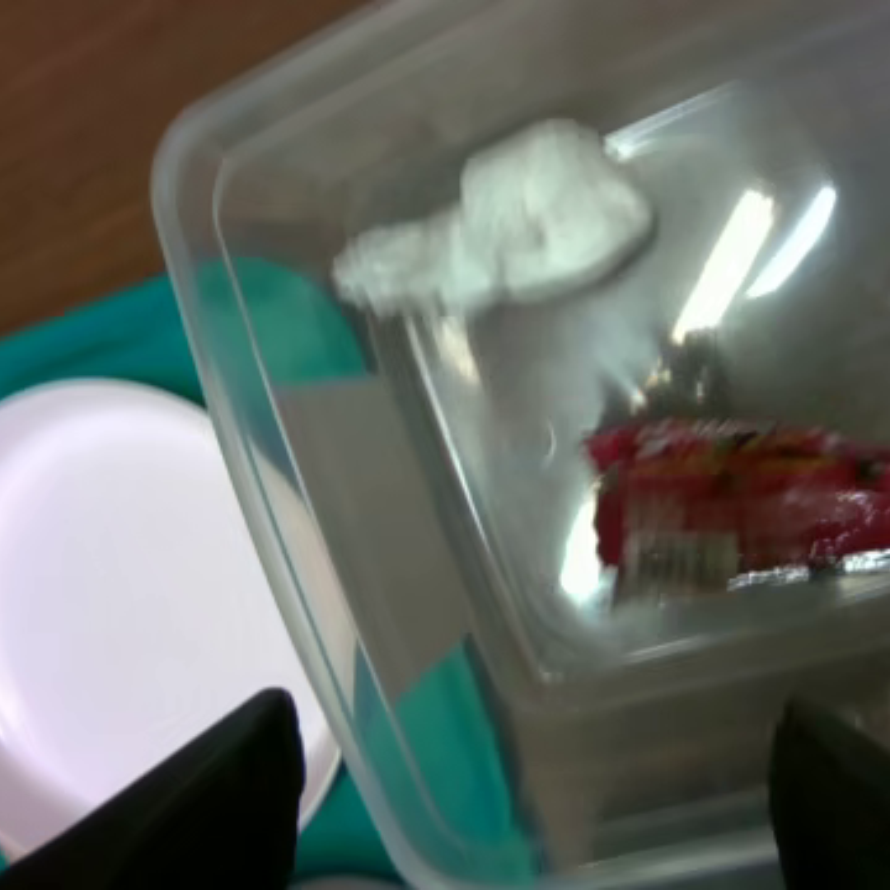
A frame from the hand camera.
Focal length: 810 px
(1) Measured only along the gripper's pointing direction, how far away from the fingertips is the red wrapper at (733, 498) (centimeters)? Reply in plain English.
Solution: In the pointing direction, the distance still to close between the jaws and the red wrapper at (733, 498) is 13.9 cm.
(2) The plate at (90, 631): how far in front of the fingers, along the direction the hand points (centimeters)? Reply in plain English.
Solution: In the gripper's forward direction, the gap from the tips to the plate at (90, 631) measures 17.1 cm.
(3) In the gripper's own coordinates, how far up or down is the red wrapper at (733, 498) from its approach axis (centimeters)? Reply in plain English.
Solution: For the arm to point straight at the red wrapper at (733, 498), its up/down shift in the gripper frame is 4.3 cm down.
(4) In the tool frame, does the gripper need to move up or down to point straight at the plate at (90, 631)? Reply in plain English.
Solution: In the gripper's own frame, the vertical direction toward the plate at (90, 631) is down.
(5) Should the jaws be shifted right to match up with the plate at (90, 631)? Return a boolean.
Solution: false
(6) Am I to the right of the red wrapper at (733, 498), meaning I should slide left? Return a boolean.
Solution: false
